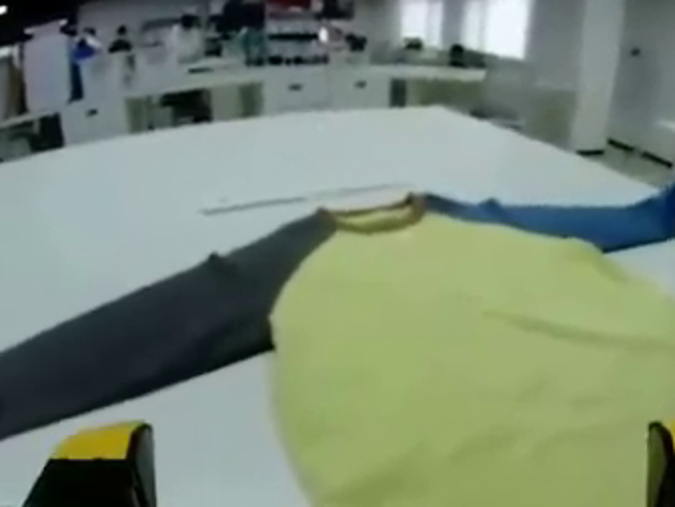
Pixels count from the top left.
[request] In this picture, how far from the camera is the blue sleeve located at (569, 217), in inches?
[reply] The blue sleeve located at (569, 217) sits about 18.3in away.
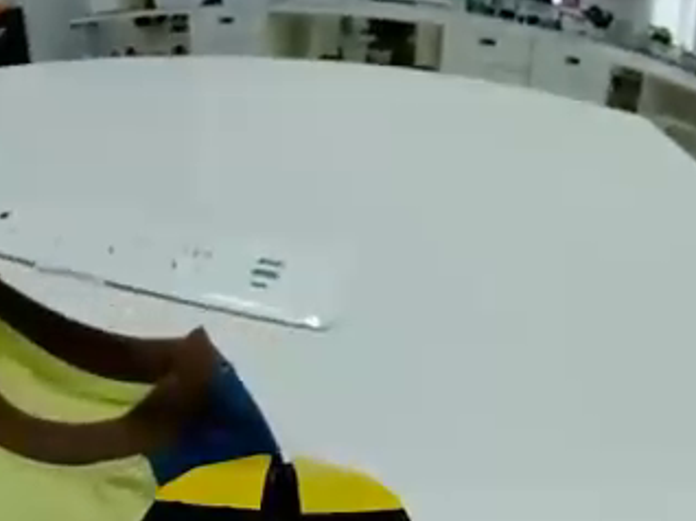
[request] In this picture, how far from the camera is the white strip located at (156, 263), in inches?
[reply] The white strip located at (156, 263) sits about 9.2in away.
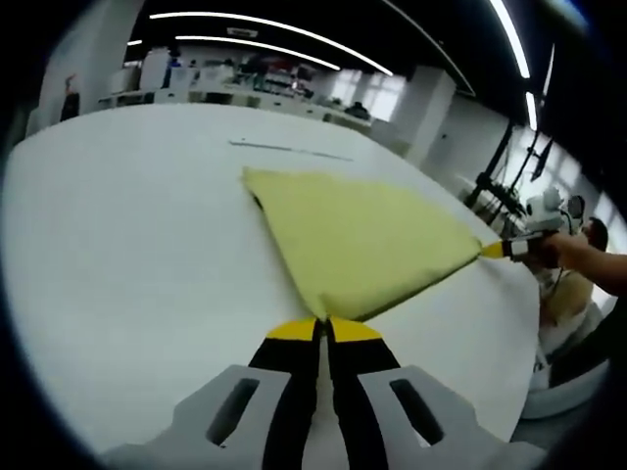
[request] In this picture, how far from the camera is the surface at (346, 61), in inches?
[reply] The surface at (346, 61) sits about 180.3in away.
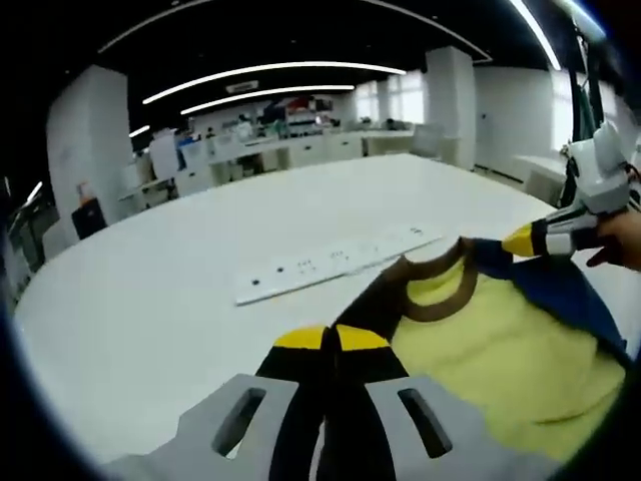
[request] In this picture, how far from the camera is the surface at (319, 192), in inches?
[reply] The surface at (319, 192) sits about 18.9in away.
